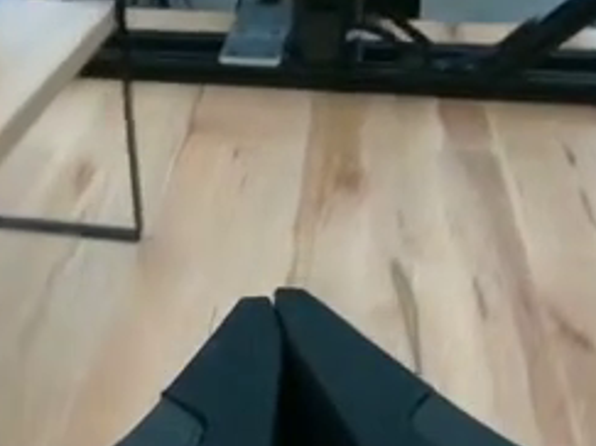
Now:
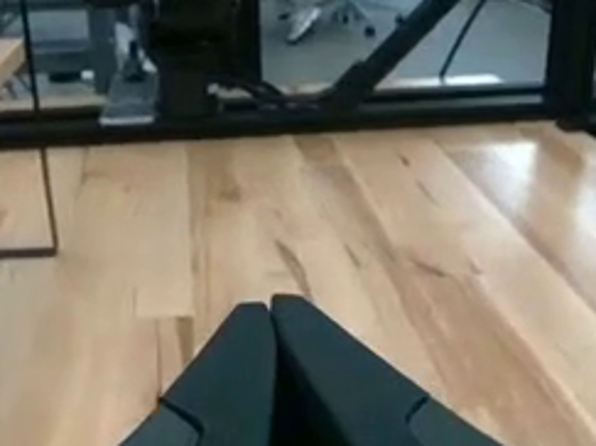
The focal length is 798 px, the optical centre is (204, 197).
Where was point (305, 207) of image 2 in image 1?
[434, 212]
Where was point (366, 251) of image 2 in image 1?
[499, 292]
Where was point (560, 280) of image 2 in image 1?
out of view
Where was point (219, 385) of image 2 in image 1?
on the gripper
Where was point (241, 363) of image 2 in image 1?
on the gripper
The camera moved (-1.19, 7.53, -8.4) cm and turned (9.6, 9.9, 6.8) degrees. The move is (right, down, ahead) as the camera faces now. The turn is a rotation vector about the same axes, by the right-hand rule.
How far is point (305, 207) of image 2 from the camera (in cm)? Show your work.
Match in image 1: (434, 212)
Lens distortion: small
Without the rotation = (434, 212) rotated by (-9.6, -9.9, -6.8) degrees = (301, 326)
Shift in y = 326 - 207 = 119 px
Pixels from centre = 326 - 197 = 129 px
Depth = (focal length * move down - pixels from centre * move ahead) / shift = (798 * 7.53 - 129 * (-8.4)) / 119 = (6008.94 - (-1083.6)) / 119 = 7092.54 / 119 = 59.6 cm
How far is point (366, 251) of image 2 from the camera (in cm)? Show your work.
Match in image 1: (499, 292)
Lens distortion: small
Without the rotation = (499, 292) rotated by (-9.6, -9.9, -6.8) degrees = (373, 396)
Shift in y = 396 - 251 = 145 px
Pixels from centre = 396 - 197 = 199 px
Depth = (focal length * move down - pixels from centre * move ahead) / shift = (798 * 7.53 - 199 * (-8.4)) / 145 = (6008.94 - (-1671.6)) / 145 = 7680.54 / 145 = 53.0 cm
